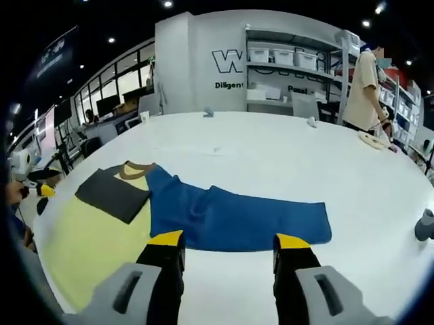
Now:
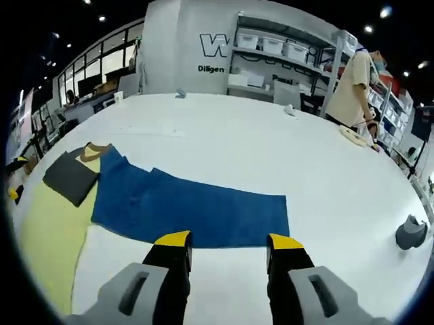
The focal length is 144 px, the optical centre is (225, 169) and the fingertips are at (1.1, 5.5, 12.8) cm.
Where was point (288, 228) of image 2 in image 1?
[330, 233]
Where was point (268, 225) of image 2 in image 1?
[313, 230]
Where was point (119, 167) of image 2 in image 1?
[171, 185]
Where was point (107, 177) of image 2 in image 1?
[159, 194]
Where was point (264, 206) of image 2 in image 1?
[309, 213]
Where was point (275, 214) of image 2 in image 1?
[318, 220]
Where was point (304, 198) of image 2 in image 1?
[338, 203]
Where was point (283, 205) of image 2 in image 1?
[324, 211]
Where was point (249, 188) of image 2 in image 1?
[293, 198]
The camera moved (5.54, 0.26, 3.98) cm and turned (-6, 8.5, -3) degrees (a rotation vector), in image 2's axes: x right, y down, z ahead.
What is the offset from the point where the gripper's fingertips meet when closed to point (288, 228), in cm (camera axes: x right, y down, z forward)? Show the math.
Match in image 1: (330, 233)
Lens distortion: too large to triangulate
Depth ≈ 18.1 cm
Right of the camera ≈ 9.1 cm
Down from the camera ≈ 8.6 cm
From the fingertips = (right, down, depth) - fingertips = (9.1, 8.6, 18.1) - (1.1, 5.5, 12.8) = (8.0, 3.1, 5.3) cm
Between the fingers? no
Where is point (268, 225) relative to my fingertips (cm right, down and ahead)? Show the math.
Match in image 1: (313, 230)
Lens distortion: too large to triangulate
Depth ≈ 18.7 cm
Right of the camera ≈ 6.2 cm
Down from the camera ≈ 7.9 cm
From the fingertips = (right, down, depth) - fingertips = (6.2, 7.9, 18.7) - (1.1, 5.5, 12.8) = (5.1, 2.4, 5.9) cm
Between the fingers? no
